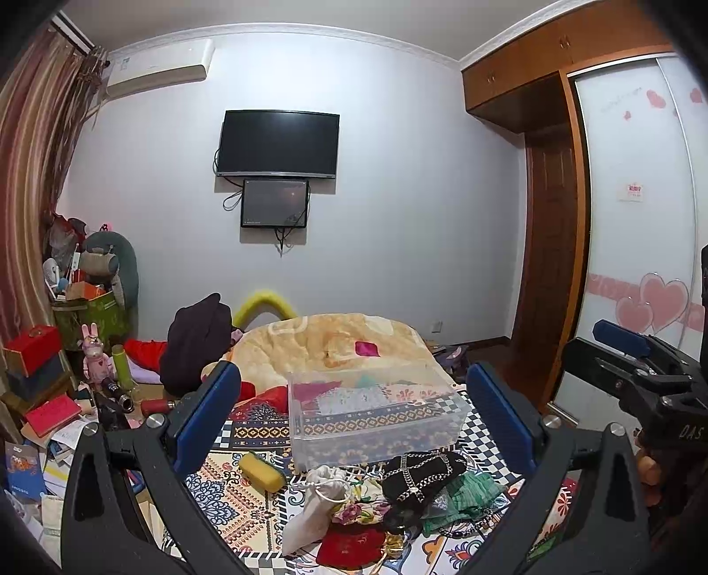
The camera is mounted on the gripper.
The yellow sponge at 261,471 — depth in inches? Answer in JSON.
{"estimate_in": 10.2}
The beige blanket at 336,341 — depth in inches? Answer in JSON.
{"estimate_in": 36.8}
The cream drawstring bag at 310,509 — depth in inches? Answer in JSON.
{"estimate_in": 7.4}
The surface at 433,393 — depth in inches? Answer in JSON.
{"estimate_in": 17.5}
